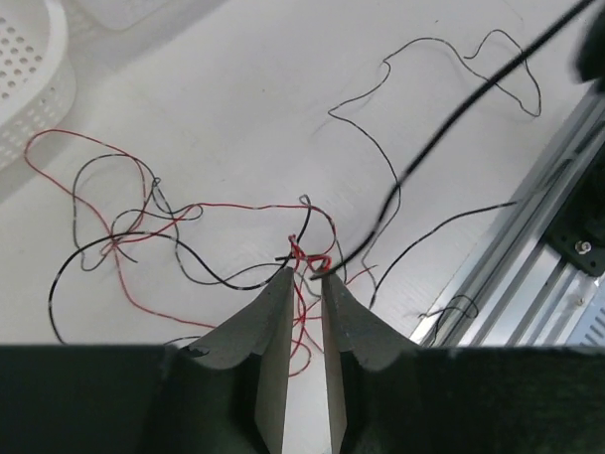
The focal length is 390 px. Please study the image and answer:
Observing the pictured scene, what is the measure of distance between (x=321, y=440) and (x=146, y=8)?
433mm

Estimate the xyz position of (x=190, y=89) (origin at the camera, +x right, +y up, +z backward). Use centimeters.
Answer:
(-10.7, 13.0, -37.3)

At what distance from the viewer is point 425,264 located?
0.372m

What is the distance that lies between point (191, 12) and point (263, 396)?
0.417 m

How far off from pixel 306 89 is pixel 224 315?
0.756ft

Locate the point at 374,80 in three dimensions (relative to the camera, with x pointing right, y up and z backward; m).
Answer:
(0.074, 0.151, -0.402)

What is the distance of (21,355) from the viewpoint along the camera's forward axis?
0.034 metres

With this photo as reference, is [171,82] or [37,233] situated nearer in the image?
[37,233]

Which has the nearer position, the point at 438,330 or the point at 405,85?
the point at 438,330

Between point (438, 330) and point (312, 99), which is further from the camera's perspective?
point (312, 99)

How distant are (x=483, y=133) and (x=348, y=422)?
0.418 m

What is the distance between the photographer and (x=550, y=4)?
45.4cm

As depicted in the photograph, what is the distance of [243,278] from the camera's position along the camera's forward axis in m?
0.346

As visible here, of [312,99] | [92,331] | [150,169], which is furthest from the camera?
[312,99]

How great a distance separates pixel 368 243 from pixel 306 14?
0.247 m

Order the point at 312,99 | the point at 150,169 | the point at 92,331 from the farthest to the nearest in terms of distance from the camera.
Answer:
the point at 312,99 > the point at 150,169 > the point at 92,331

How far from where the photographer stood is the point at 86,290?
12.85 inches

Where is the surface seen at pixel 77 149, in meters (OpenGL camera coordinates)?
(-0.199, 0.069, -0.348)

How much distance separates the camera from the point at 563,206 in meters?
0.400

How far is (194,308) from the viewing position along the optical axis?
1.100 feet

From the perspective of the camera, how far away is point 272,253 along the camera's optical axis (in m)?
0.353

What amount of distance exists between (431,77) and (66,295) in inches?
16.02

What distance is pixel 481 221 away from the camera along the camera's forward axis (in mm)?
390
